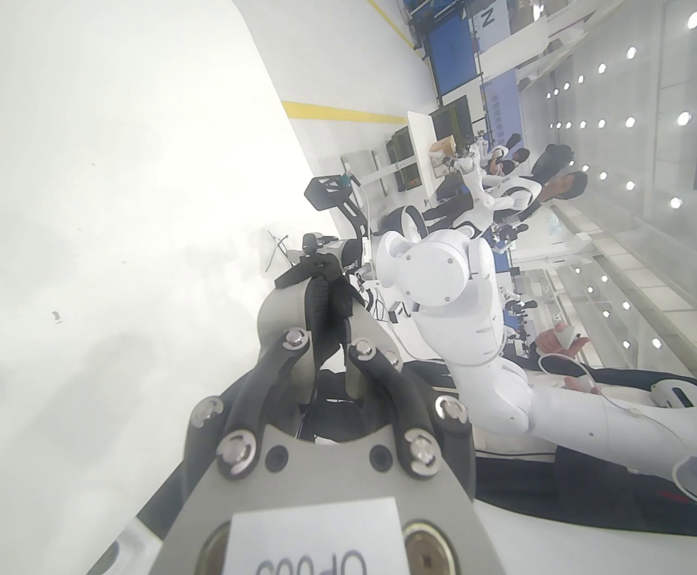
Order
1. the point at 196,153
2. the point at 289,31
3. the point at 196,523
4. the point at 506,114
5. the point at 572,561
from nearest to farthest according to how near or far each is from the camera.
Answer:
the point at 196,523 → the point at 572,561 → the point at 196,153 → the point at 289,31 → the point at 506,114

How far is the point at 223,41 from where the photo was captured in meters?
0.431

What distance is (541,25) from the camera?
4097 millimetres

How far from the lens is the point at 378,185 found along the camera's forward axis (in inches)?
98.15

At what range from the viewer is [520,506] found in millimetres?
331

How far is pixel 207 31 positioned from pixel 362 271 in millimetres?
486

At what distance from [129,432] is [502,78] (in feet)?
21.599

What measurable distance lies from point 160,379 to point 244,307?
14.4cm

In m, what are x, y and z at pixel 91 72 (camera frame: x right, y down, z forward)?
(-0.279, -0.244, 0.278)

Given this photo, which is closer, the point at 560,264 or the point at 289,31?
the point at 289,31

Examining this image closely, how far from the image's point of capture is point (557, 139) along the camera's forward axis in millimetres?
5026

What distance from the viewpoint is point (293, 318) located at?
10.6 centimetres

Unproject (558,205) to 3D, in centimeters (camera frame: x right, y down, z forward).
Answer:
(485.0, -173.6, 525.8)

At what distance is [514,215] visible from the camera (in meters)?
2.054

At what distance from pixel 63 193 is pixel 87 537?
13.18 inches

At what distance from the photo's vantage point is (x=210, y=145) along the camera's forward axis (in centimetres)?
38.6

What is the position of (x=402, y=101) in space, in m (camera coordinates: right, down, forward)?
(0.989, -2.696, 3.554)

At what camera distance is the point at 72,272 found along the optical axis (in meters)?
0.245

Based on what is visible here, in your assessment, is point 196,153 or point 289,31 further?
point 289,31

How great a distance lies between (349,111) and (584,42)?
5.686 meters

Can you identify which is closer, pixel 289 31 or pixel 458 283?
pixel 458 283

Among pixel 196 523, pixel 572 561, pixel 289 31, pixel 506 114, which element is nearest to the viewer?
pixel 196 523

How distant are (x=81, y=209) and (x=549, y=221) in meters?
6.950
